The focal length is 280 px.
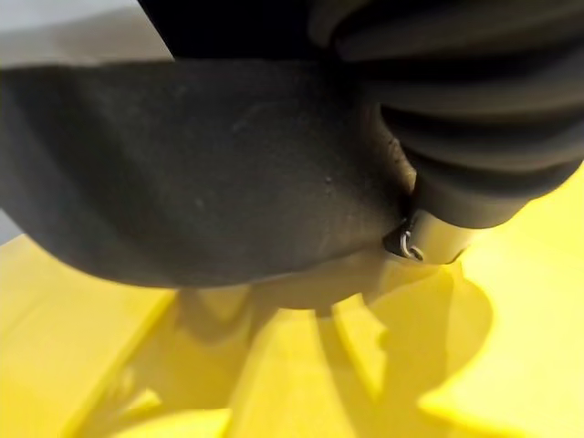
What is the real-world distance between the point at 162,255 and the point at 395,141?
0.082 m

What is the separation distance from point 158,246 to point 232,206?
0.091ft

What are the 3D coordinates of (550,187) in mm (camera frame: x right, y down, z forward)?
(58, -11, 65)

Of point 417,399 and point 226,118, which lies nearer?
point 226,118

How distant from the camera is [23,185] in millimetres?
78

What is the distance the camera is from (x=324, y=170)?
0.289 feet

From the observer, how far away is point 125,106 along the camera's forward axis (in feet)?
0.206

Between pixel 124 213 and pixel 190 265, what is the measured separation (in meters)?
0.024

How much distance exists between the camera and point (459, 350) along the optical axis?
139mm

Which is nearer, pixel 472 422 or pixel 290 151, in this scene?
pixel 290 151

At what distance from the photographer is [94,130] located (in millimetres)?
68

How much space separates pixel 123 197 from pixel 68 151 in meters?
0.016

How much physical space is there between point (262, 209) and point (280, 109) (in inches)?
1.14

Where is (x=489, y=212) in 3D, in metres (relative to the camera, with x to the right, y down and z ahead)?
(0.054, -0.007, 0.081)

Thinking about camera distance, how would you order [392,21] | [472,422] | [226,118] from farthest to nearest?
[472,422]
[226,118]
[392,21]

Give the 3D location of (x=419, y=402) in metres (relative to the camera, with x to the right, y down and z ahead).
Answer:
(0.056, 0.078, 0.134)

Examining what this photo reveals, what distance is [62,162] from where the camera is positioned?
0.073 metres

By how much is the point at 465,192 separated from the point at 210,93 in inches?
2.66

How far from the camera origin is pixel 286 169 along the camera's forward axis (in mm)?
85

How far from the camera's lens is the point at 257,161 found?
0.269 feet

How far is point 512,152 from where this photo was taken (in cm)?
5.7

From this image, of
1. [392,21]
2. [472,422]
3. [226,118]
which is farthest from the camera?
[472,422]
